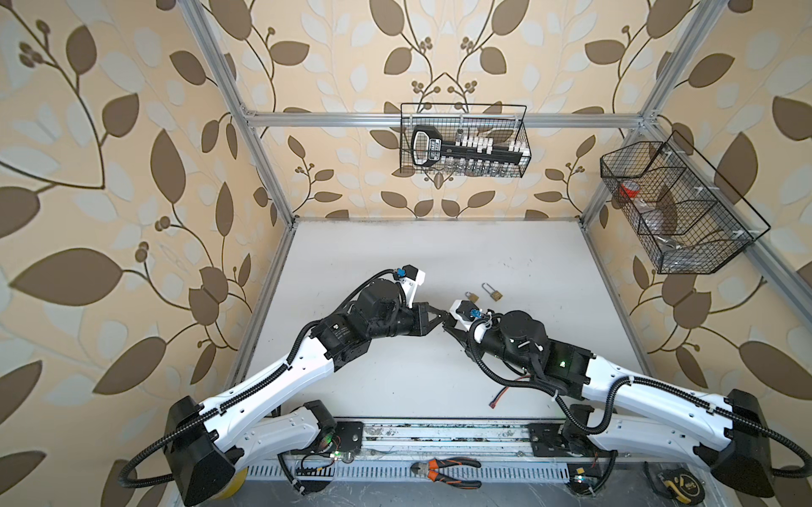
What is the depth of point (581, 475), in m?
0.716
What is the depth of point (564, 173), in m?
1.106
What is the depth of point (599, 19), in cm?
76.0
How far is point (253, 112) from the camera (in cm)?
93.0
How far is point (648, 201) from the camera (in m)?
0.850
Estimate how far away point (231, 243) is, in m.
0.905
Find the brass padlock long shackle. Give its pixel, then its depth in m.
(496, 295), 1.006 m
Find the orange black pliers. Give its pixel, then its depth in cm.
(429, 469), 70.7 cm
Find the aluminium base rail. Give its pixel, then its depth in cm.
(498, 450), 73.9 cm
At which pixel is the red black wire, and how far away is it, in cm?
(492, 405), 80.5 cm
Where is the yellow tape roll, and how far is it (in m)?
(240, 478), 0.704 m
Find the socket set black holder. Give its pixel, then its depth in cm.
(475, 151), 83.9 cm
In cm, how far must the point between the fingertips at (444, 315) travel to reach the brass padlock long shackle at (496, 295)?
35.9
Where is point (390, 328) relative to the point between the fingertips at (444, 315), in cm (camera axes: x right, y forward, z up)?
-11.4, -10.5, -0.3
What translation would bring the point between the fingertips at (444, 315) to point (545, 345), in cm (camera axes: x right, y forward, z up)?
16.9, -14.4, -2.3
